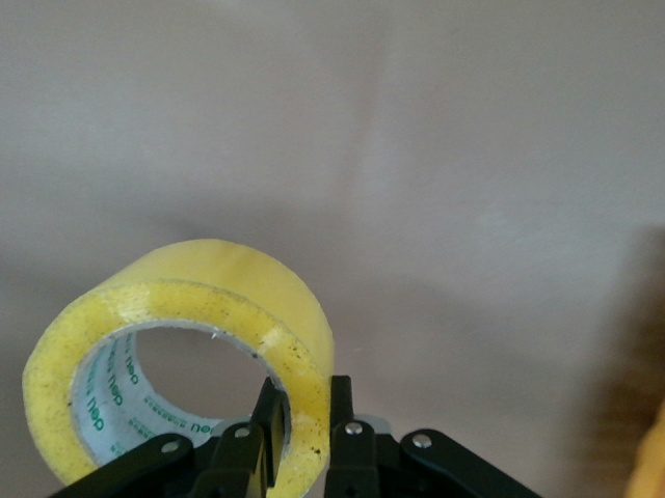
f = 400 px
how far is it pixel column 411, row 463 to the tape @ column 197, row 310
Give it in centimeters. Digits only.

7.5

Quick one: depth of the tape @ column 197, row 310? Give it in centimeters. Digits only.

12.4

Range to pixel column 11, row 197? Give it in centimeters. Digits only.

38.2

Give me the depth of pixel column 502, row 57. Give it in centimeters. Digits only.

33.3

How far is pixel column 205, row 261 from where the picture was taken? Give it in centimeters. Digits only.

13.7

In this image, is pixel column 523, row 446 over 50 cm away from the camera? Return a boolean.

False

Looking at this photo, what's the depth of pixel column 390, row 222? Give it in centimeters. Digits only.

35.0

